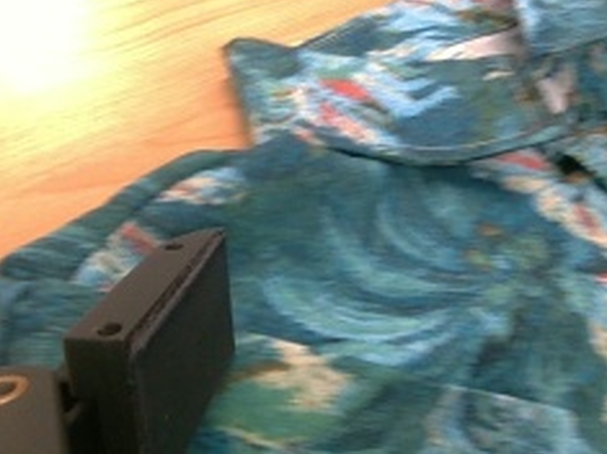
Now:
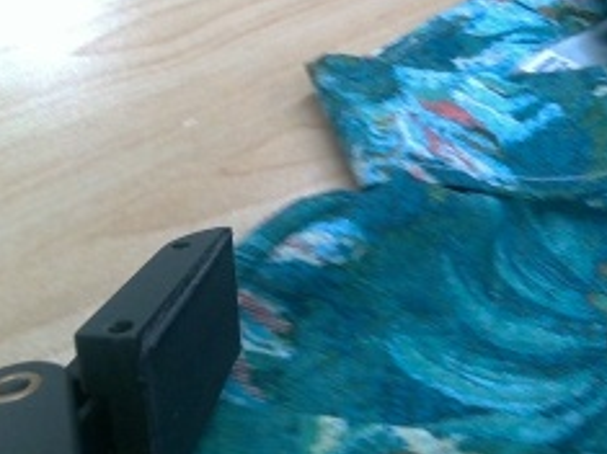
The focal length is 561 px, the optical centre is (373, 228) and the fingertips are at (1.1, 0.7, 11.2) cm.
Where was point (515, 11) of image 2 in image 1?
[433, 13]
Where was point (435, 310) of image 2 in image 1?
[313, 257]
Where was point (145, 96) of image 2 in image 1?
[89, 77]
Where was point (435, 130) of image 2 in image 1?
[329, 103]
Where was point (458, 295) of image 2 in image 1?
[336, 245]
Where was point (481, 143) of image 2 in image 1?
[373, 116]
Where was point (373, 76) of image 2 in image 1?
[278, 56]
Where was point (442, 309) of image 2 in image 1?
[320, 257]
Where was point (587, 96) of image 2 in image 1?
[478, 81]
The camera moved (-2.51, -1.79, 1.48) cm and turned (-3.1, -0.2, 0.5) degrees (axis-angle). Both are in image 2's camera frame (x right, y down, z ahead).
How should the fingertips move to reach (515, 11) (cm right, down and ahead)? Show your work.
In image 1: (433, 13)
Lens distortion: small
Corrected for the turn = (433, 13) rotated by (3.1, 0.2, -0.5) degrees = (434, -23)
Parallax in x = 434 - 515 = -81 px
Pixels from centre = 434 - 373 = 61 px
Depth = (focal length * move right - pixels from centre * move ahead) / parallax = (561 * (-2.51) - 61 * 1.48) / (-81) = (-1408.11 - 90.28) / (-81) = -1498.39 / (-81) = 18.5 cm
Right of the camera = (x - centre x) * depth / focal length = (515 - 373) * 18.5 / 561 = 4.7 cm
Down from the camera = (y - centre y) * depth / focal length = (11 - 228) * 18.5 / 561 = -7.2 cm
Offset = (right, down, depth) - fingertips = (4.7, -7.2, 18.5) - (1.1, 0.7, 11.2) = (3.6, -7.9, 7.3) cm
Between the fingers? no
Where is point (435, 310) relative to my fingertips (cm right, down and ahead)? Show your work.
In image 1: (313, 257)
Lens distortion: small
Corrected for the turn = (313, 257) rotated by (3.1, 0.2, -0.5) degrees = (315, 227)
Parallax in x = 315 - 435 = -120 px
Pixels from centre = 315 - 373 = -58 px
Depth = (focal length * move right - pixels from centre * move ahead) / parallax = (561 * (-2.51) - (-58) * 1.48) / (-120) = (-1408.11 - (-85.84)) / (-120) = -1322.27 / (-120) = 11.0 cm
Right of the camera = (x - centre x) * depth / focal length = (435 - 373) * 11.0 / 561 = 1.2 cm
Down from the camera = (y - centre y) * depth / focal length = (310 - 228) * 11.0 / 561 = 1.6 cm
Offset = (right, down, depth) - fingertips = (1.2, 1.6, 11.0) - (1.1, 0.7, 11.2) = (0.1, 0.9, -0.2) cm
Between the fingers? yes
